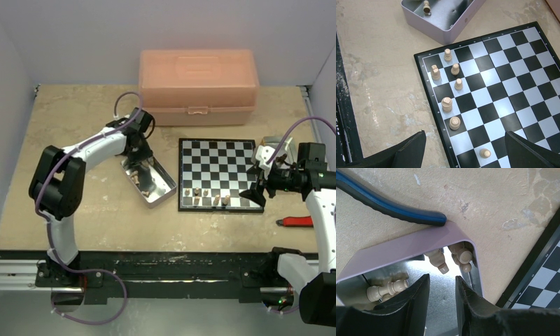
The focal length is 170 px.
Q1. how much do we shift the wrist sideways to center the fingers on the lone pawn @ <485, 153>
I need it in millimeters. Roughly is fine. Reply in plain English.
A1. I'd say 30 mm to the right.

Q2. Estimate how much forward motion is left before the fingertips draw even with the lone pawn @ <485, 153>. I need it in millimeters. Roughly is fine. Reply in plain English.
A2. About 49 mm along the axis.

